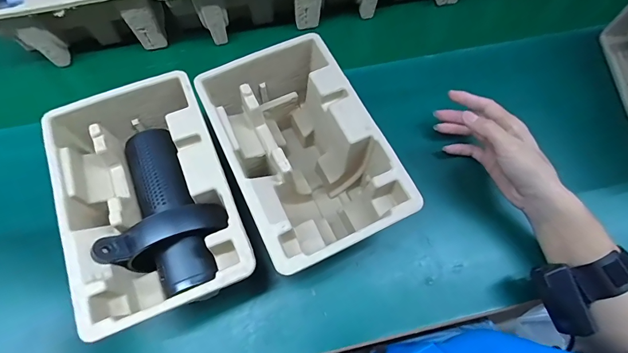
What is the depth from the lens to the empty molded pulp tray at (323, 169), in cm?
39.4
